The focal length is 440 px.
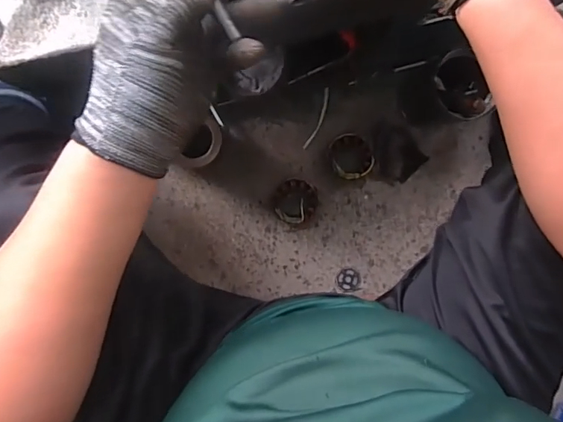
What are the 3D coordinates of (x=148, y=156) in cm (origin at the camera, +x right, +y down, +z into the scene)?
(-9.1, -3.8, 30.8)

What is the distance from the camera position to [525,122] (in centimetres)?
33.6

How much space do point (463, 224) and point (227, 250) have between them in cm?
48.8

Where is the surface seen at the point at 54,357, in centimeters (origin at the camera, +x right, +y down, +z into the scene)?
(-16.2, 10.5, 32.5)

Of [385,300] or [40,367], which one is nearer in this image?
[40,367]

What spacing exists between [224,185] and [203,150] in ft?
0.51

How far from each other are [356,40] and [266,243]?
40.9 cm

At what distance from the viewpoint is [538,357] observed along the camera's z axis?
1.351 feet

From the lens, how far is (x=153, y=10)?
273mm

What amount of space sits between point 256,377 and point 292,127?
558 millimetres

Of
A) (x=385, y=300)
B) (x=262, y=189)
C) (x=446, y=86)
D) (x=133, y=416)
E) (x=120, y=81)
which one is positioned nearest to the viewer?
(x=120, y=81)

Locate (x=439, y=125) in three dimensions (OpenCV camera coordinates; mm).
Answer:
(319, -172, 866)

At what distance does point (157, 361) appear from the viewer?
1.381 feet

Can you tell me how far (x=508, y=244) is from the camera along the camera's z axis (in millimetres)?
409

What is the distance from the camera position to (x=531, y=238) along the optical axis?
400mm

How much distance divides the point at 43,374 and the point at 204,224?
1.704 ft

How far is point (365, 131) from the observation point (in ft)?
2.79

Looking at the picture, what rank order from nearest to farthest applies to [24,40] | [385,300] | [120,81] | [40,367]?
[120,81] < [40,367] < [24,40] < [385,300]

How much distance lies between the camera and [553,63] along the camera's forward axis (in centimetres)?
31.3

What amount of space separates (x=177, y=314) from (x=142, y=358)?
0.222 ft

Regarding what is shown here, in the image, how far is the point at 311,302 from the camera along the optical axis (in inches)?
18.58

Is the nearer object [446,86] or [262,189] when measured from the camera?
[446,86]

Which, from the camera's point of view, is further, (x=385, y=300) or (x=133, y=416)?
(x=385, y=300)
